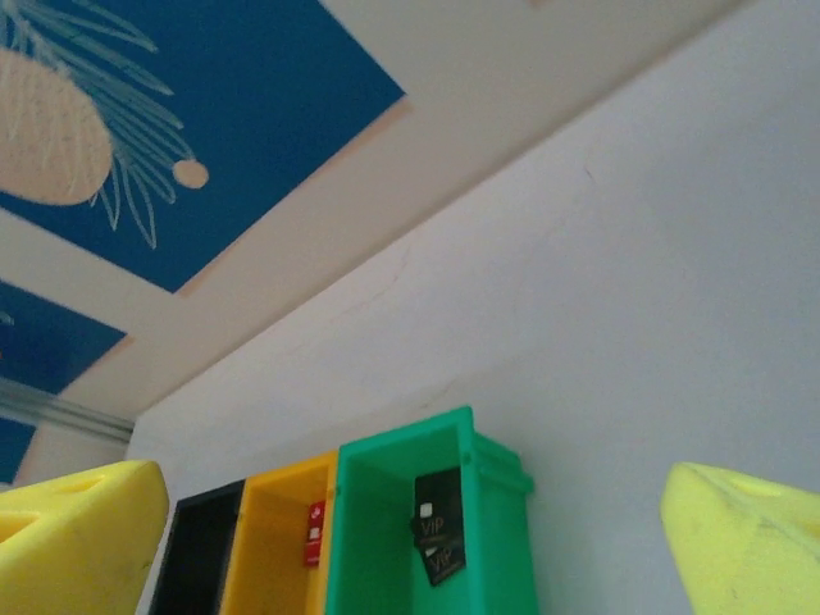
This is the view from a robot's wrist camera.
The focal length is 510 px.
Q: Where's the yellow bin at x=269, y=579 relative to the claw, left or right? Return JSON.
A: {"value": "left"}
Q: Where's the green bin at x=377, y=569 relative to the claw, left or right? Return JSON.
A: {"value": "left"}
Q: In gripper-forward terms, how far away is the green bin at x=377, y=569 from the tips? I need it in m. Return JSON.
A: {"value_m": 0.16}
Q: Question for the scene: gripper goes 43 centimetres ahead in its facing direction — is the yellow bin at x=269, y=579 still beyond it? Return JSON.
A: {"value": false}
